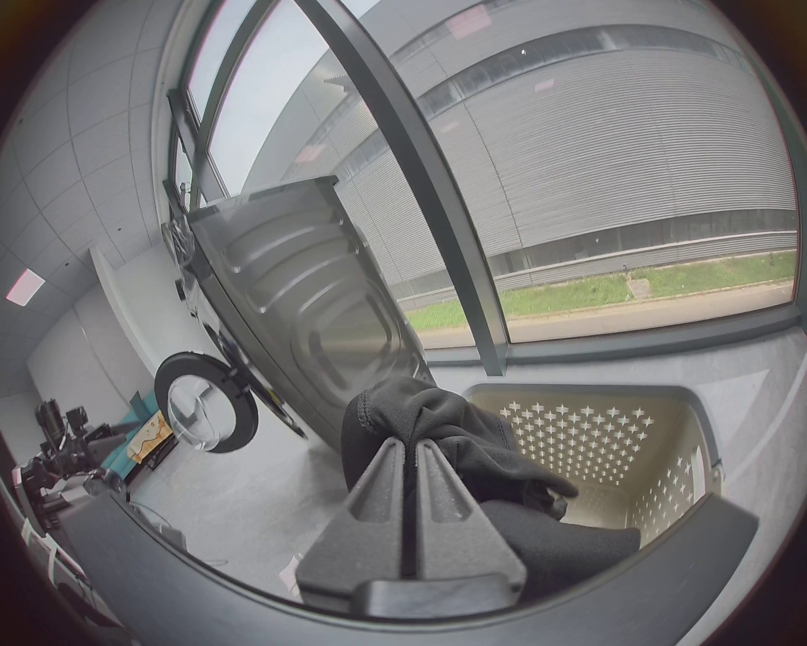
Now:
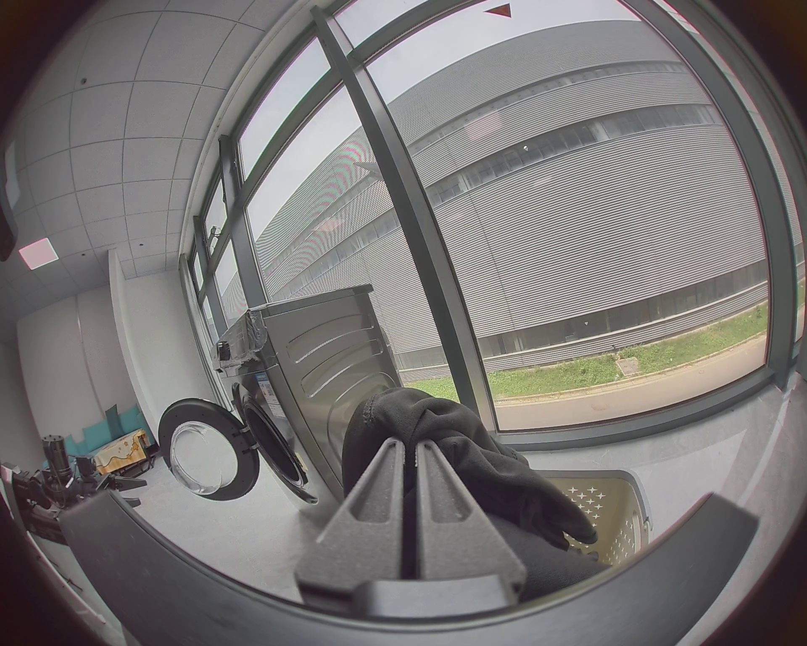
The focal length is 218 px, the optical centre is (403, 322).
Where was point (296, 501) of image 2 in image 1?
[300, 439]
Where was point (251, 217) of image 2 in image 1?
[217, 160]
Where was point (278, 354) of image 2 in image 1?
[212, 263]
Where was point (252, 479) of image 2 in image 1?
[253, 424]
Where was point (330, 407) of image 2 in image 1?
[292, 321]
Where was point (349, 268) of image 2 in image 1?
hidden
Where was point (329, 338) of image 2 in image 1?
[280, 237]
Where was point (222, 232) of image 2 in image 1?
[193, 186]
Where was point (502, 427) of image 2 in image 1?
[515, 339]
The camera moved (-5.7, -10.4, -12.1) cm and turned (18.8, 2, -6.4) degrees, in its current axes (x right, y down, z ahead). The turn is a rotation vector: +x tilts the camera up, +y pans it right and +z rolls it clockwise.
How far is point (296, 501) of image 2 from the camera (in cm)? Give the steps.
Match in image 1: (300, 439)
Lens distortion: too large to triangulate
Estimated depth ≈ 68.0 cm
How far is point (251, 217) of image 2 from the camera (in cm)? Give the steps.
Match in image 1: (217, 160)
Lens distortion: too large to triangulate
Estimated depth ≈ 153.4 cm
